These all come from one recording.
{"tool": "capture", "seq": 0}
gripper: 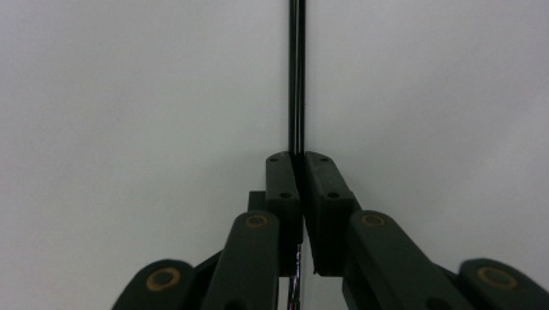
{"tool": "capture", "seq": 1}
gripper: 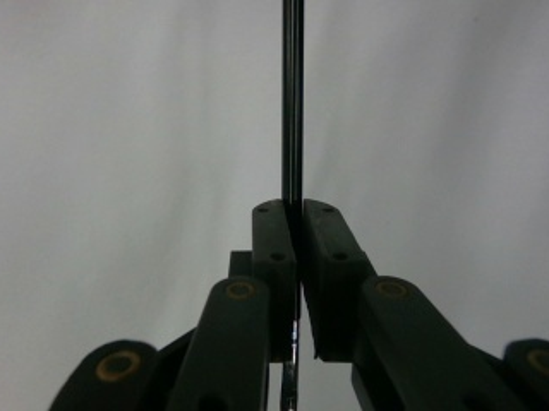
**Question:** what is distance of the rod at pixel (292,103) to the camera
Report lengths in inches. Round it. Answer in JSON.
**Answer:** {"result_in": 4}

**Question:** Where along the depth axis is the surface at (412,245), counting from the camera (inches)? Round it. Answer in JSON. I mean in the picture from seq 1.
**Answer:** {"result_in": 7}

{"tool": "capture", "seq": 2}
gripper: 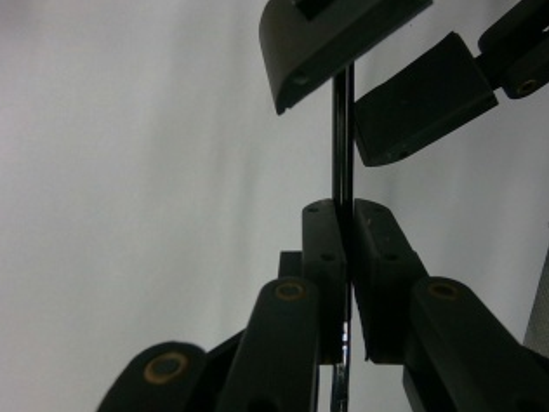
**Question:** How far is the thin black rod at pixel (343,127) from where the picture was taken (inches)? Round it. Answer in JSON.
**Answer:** {"result_in": 4}

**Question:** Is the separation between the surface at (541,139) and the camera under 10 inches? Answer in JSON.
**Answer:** {"result": true}

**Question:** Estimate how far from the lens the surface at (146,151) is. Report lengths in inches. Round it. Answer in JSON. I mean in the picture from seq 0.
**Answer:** {"result_in": 4}

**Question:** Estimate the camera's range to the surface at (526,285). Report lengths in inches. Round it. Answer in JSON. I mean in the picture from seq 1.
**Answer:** {"result_in": 7}

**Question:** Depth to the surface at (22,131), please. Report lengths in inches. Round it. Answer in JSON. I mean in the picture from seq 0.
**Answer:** {"result_in": 4}

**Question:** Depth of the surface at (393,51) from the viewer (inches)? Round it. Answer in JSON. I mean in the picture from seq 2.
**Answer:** {"result_in": 7}

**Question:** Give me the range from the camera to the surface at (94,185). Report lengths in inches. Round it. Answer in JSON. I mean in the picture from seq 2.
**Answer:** {"result_in": 7}

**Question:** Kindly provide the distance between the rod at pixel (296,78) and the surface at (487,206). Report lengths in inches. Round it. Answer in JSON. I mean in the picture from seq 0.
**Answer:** {"result_in": 4}

